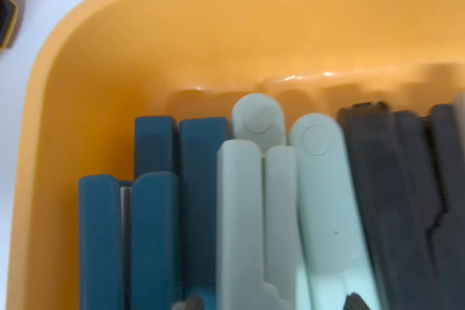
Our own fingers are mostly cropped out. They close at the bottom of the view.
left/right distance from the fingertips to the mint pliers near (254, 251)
0.8 cm left
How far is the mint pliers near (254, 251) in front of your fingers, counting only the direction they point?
about 2.6 cm
